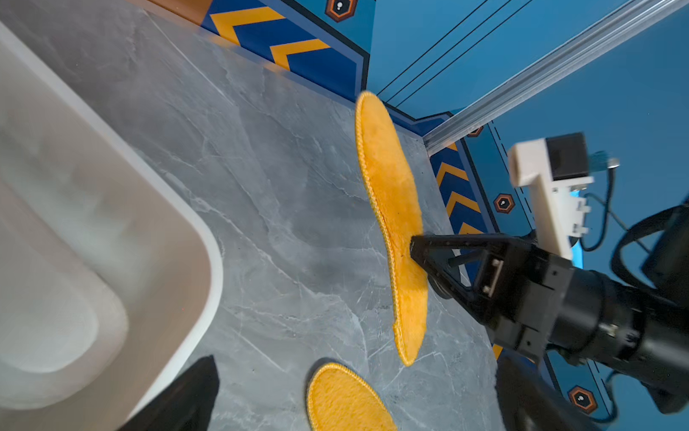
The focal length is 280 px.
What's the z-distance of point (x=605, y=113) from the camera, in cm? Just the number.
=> 52.9
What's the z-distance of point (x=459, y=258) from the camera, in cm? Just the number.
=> 23.8
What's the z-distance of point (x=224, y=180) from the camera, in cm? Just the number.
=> 29.4
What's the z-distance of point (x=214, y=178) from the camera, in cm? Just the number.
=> 28.8
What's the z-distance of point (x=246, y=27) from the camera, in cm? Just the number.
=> 38.3
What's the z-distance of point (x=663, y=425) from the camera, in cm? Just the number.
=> 46.4
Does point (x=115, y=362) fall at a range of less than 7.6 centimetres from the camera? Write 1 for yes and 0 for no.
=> 0
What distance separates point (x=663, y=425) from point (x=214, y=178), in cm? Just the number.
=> 78.8
